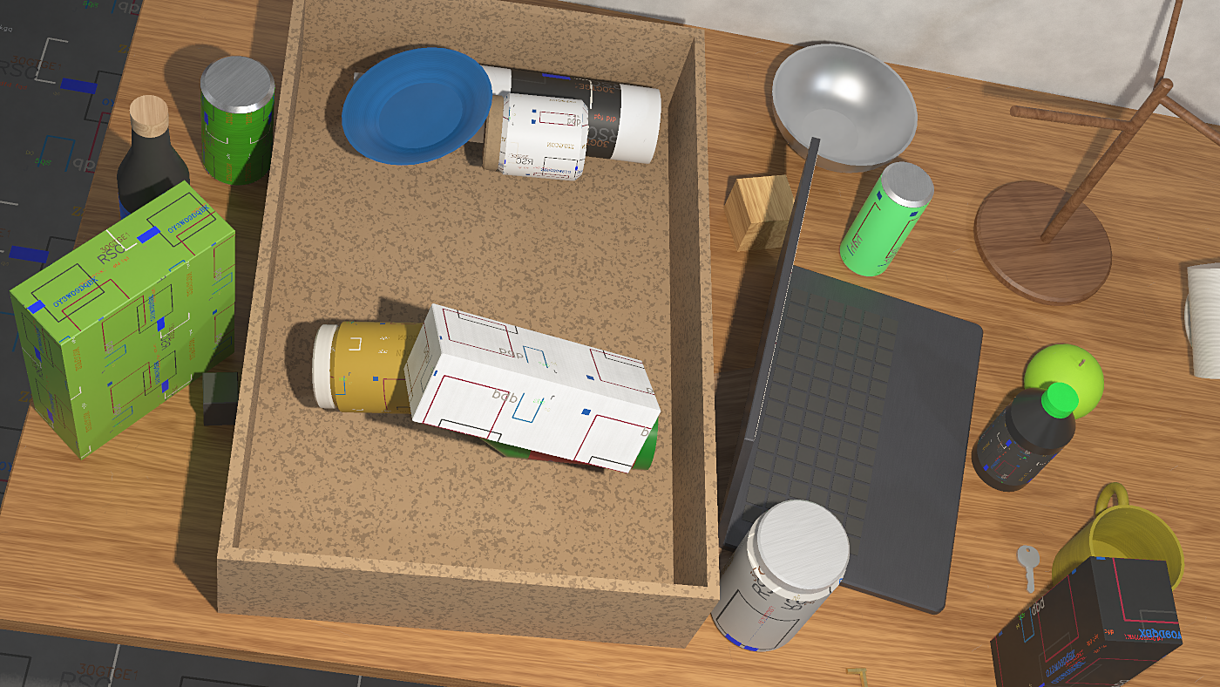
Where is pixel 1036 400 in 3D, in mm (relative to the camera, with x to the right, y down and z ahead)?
(388, 52, 1494)

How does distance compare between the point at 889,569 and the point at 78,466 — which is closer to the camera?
the point at 78,466

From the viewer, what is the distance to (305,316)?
1.517 m

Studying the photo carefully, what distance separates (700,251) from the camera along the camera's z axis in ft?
4.915

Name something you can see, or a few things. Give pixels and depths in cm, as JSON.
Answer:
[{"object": "laptop", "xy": [858, 423], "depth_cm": 156.7}, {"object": "can", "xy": [237, 119], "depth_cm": 148.2}]

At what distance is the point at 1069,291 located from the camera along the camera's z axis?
1697 mm

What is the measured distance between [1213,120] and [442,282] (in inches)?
36.32

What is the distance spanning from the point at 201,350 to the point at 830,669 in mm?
619

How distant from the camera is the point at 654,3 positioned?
176.5 centimetres

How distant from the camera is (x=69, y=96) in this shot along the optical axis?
2.582 metres

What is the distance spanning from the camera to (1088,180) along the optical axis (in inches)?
64.12

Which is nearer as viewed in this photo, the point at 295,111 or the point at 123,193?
the point at 123,193

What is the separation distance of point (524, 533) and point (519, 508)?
24mm

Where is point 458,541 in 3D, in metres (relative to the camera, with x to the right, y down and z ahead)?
(-0.132, 0.174, 1.438)

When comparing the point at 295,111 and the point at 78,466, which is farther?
the point at 295,111

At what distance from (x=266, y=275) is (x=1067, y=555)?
30.25 inches

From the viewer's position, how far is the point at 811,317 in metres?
1.616

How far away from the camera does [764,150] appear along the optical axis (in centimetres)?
172.6
